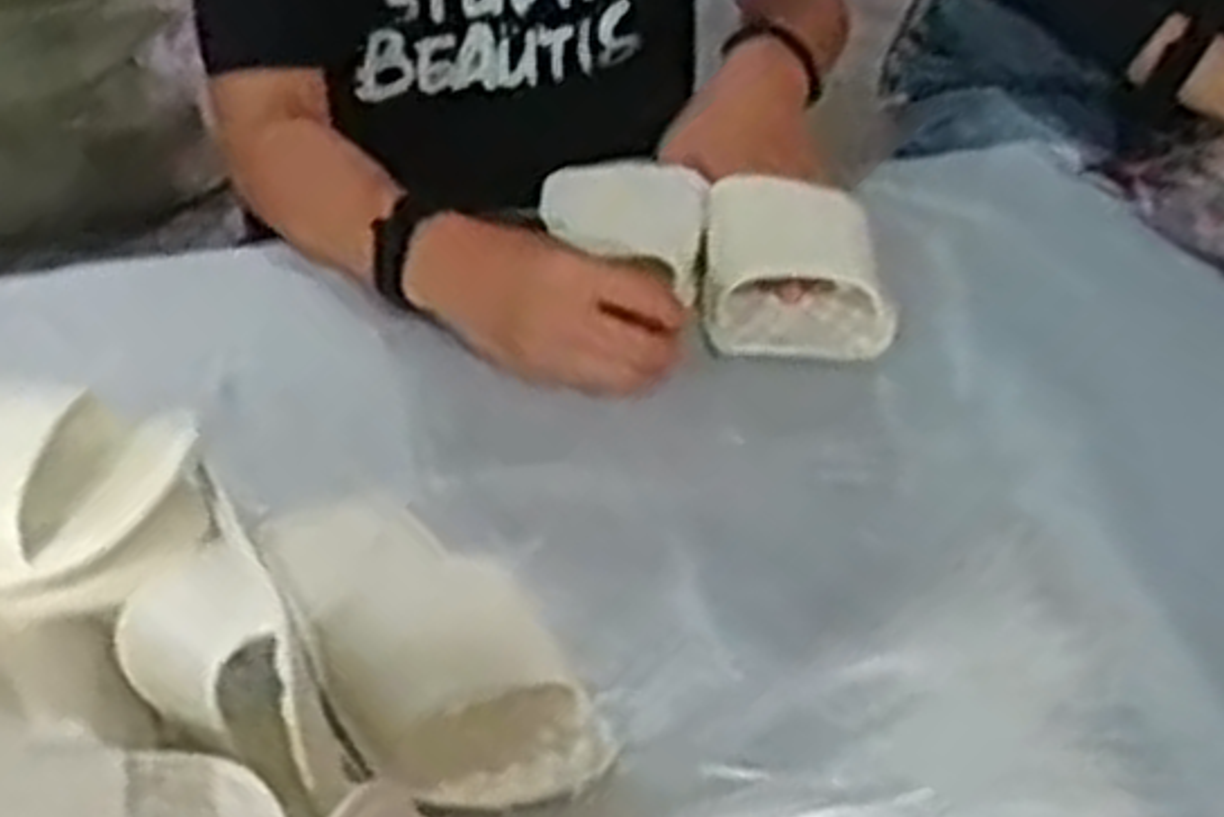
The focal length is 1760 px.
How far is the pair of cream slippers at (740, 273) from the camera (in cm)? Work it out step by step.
Opposite edges: (542, 224), (878, 262)
Real size ~ 20.6 cm
Apparent size = sqrt((878 - 542)**2 + (262 - 224)**2) = 338 px
Depth = focal length * real size / apparent size = 1760 * 20.6 / 338 = 107.3 cm
